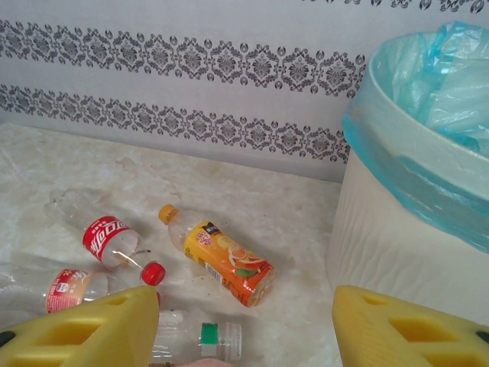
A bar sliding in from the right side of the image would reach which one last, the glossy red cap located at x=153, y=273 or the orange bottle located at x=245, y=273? the glossy red cap
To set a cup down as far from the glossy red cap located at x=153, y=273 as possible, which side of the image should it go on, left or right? right
